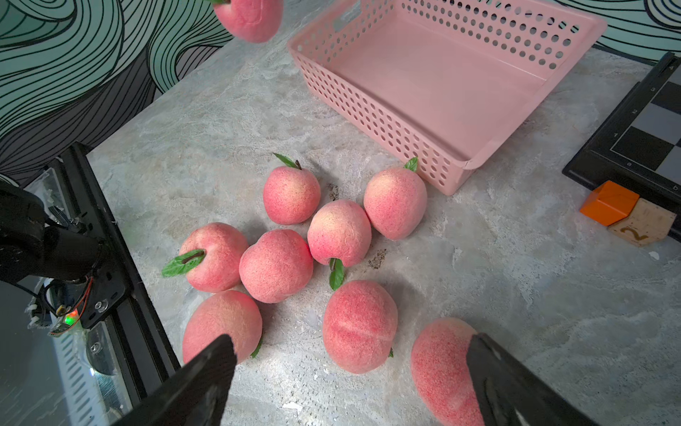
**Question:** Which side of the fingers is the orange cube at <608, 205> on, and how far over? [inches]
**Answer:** right 10.7in

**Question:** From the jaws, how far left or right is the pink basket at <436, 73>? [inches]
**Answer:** right 5.7in

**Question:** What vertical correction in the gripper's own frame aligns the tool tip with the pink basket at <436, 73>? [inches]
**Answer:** up 4.0in

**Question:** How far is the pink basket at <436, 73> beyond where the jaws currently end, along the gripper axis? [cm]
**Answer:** approx. 38.1cm

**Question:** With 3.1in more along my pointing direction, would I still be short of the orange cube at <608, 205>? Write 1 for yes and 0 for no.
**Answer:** 1

